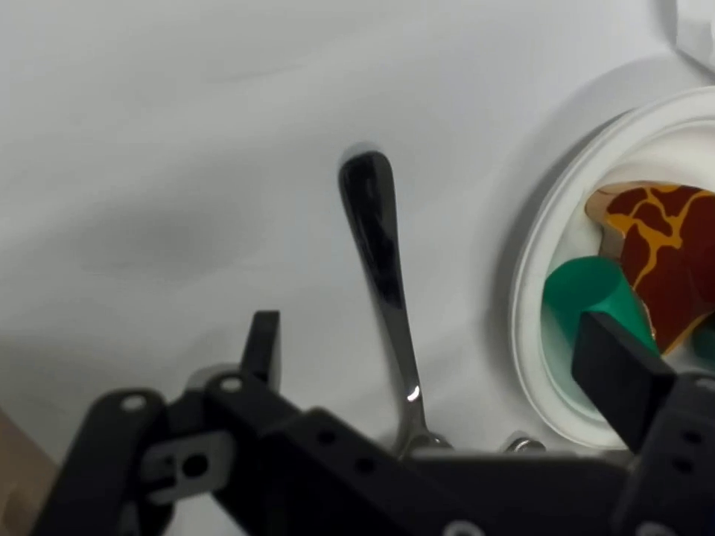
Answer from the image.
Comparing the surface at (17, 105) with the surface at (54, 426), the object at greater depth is the surface at (54, 426).
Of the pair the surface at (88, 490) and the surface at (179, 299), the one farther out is the surface at (179, 299).
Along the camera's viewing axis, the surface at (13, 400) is 167 mm out.
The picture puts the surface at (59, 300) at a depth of 163 mm.
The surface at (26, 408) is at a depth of 169 mm.
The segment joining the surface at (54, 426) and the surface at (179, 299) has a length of 59 mm.
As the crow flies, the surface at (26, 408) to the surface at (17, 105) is 94 mm.
